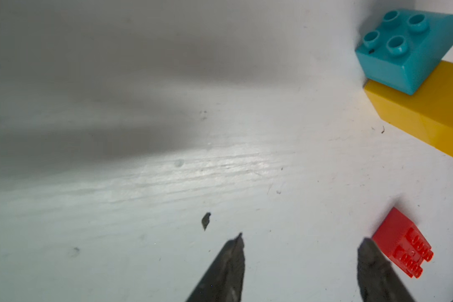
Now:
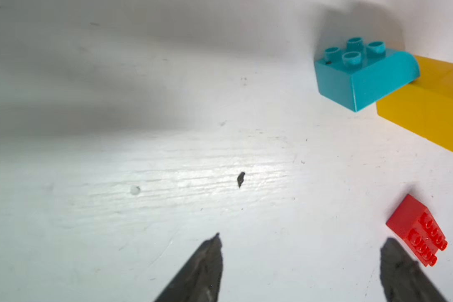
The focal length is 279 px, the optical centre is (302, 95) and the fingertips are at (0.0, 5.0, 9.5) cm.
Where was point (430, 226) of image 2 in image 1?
[417, 241]
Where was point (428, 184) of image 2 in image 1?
[414, 194]
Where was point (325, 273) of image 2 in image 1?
[306, 297]
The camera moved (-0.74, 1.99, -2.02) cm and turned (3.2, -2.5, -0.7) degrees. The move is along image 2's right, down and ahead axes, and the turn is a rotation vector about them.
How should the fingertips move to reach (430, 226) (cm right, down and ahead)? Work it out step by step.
Same point in image 1: (417, 241)
Lens distortion: small
Corrected for the turn = (417, 241) rotated by (-3.2, 2.5, 0.7) degrees = (434, 266)
Shift in y = 266 - 226 = 40 px
Pixels from centre = 266 - 95 = 171 px
Depth = (focal length · move down - pixels from centre · move ahead) / shift = (279 · 1.99 - 171 · (-2.02)) / 40 = (555.21 - (-345.42)) / 40 = 900.63 / 40 = 22.5 cm
Right of the camera ≈ 10.4 cm
Down from the camera ≈ 9.9 cm
Offset = (right, down, depth) - fingertips = (10.4, 9.9, 22.5) - (0.0, 5.0, 9.5) = (10.4, 4.9, 13.0) cm
Between the fingers? no
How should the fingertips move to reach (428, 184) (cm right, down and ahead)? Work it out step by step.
Same point in image 1: (414, 194)
Lens distortion: small
Corrected for the turn = (414, 194) rotated by (-3.2, 2.5, 0.7) degrees = (430, 216)
Shift in y = 216 - 184 = 32 px
Pixels from centre = 216 - 95 = 121 px
Depth = (focal length · move down - pixels from centre · move ahead) / shift = (279 · 1.99 - 121 · (-2.02)) / 32 = (555.21 - (-244.42)) / 32 = 799.63 / 32 = 25.0 cm
Right of the camera ≈ 11.3 cm
Down from the camera ≈ 7.5 cm
Offset = (right, down, depth) - fingertips = (11.3, 7.5, 25.0) - (0.0, 5.0, 9.5) = (11.3, 2.5, 15.5) cm
Between the fingers? no
